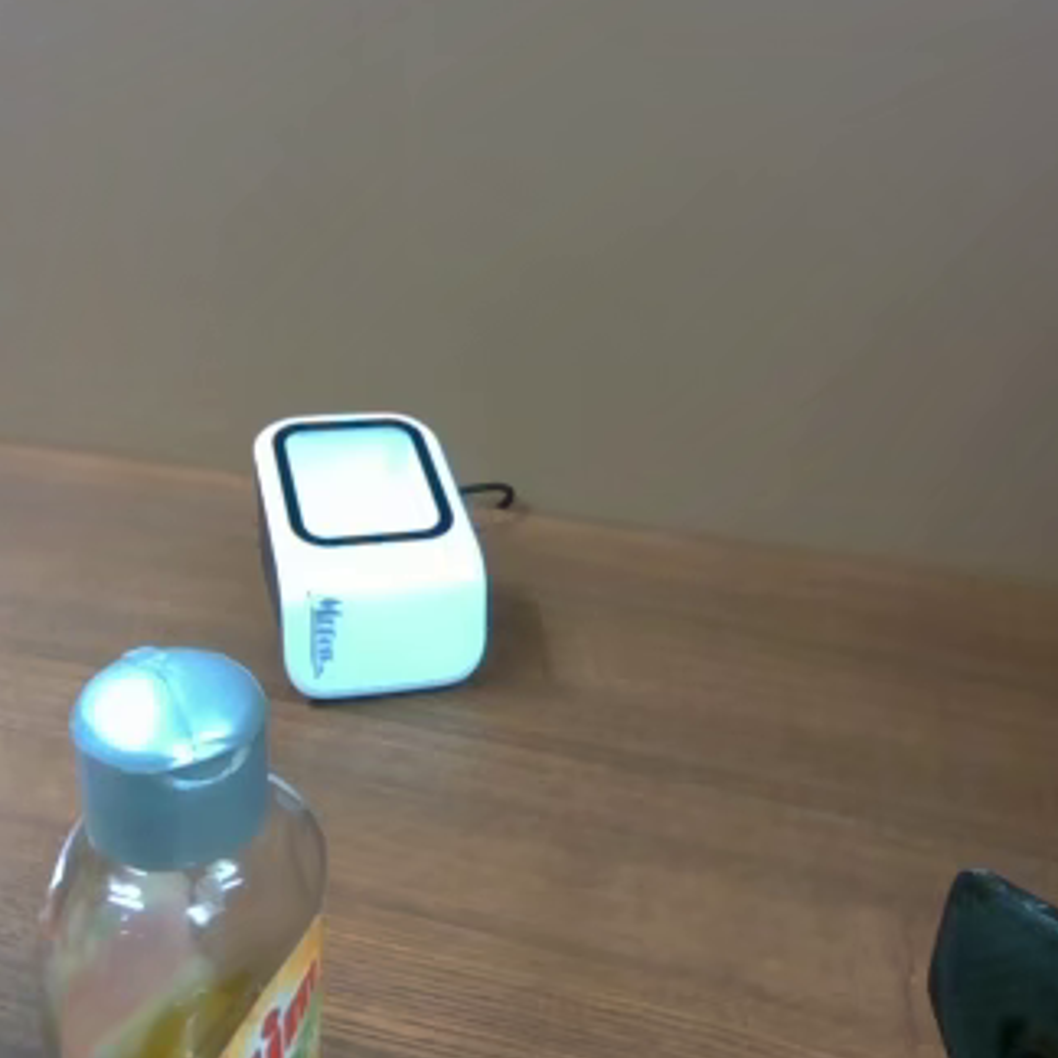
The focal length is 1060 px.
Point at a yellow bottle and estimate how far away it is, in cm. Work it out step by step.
Location: (184, 997)
Edges: (52, 883), (320, 891)
Size in pixels = sqrt((320 - 52)**2 + (891 - 883)**2) = 268 px
Physical size ~ 4.7 cm
Distance = focal length * physical size / size in pixels = 1060 * 4.7 / 268 = 18.6 cm
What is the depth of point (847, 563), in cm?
60.2
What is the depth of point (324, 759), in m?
0.421
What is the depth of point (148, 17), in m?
0.577
